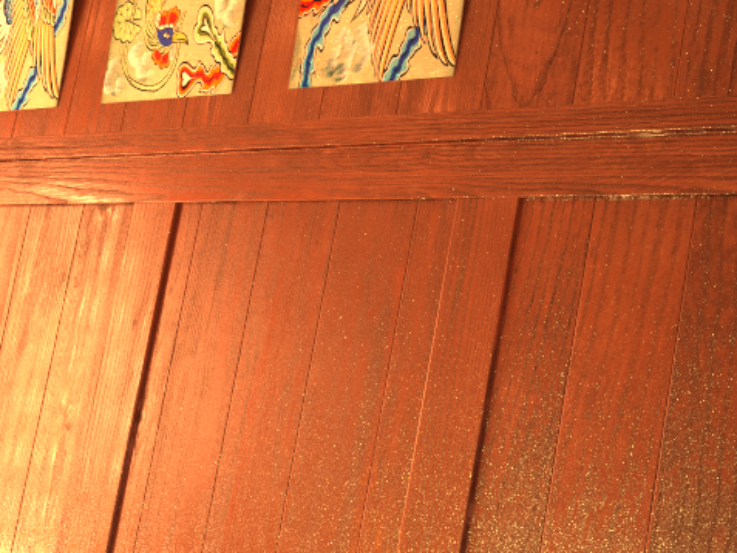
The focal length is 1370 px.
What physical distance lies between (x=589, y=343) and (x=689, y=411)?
0.21 meters

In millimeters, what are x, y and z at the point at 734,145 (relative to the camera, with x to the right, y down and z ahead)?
(542, -194, 2001)

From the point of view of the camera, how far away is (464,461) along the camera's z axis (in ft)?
7.08

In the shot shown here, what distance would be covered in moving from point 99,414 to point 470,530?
3.00 ft

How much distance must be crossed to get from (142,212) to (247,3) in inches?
18.2

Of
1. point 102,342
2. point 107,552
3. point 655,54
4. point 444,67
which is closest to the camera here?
point 655,54

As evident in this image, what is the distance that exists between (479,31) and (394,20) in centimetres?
19

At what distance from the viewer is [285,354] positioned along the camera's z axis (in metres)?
2.47

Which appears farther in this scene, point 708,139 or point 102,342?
point 102,342

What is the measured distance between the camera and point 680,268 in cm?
202

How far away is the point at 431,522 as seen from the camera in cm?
217

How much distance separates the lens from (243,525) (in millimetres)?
2427

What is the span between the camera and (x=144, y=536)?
8.44 ft

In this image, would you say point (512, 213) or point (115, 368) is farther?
point (115, 368)

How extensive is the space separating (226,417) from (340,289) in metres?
0.33

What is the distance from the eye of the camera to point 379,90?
8.06 feet

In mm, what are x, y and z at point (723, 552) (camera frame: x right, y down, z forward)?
(496, 385, 1858)

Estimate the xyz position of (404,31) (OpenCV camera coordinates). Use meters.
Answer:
(0.06, -0.43, 2.44)

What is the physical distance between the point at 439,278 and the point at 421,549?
0.45 metres

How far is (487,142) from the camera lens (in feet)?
7.52

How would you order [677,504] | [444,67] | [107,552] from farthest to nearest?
[107,552], [444,67], [677,504]

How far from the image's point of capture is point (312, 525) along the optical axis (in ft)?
7.64

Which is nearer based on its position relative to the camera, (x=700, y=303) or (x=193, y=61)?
(x=700, y=303)
